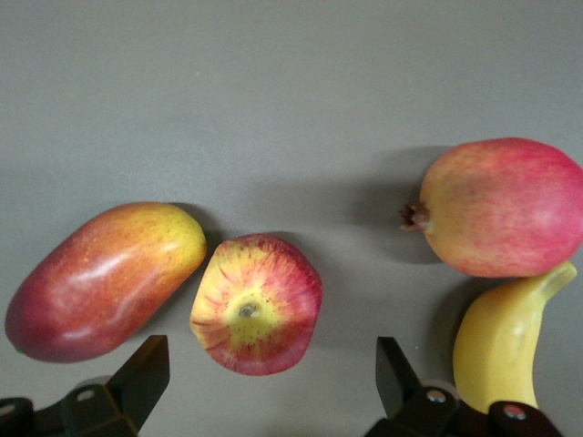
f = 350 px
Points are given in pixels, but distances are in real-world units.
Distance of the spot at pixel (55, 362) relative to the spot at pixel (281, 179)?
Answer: 6.6 inches
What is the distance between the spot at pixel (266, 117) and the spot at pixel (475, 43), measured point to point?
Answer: 5.4 inches
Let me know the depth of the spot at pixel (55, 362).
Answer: 7.7 inches
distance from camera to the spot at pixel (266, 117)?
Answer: 8.8 inches
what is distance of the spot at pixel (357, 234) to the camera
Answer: 8.9 inches
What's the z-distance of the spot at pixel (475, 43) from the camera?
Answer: 8.5 inches
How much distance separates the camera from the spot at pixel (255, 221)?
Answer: 9.0 inches
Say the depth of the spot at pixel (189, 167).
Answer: 8.9 inches
